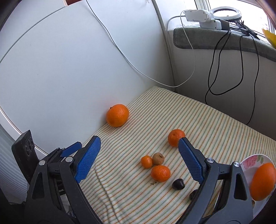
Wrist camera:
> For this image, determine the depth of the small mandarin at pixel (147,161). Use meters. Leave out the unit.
0.196
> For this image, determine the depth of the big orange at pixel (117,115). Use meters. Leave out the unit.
0.288
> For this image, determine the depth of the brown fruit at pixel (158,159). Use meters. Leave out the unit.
0.193
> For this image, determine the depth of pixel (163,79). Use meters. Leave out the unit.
0.446
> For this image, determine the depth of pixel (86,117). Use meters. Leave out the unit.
0.294
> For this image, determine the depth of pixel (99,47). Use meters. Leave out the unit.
0.239
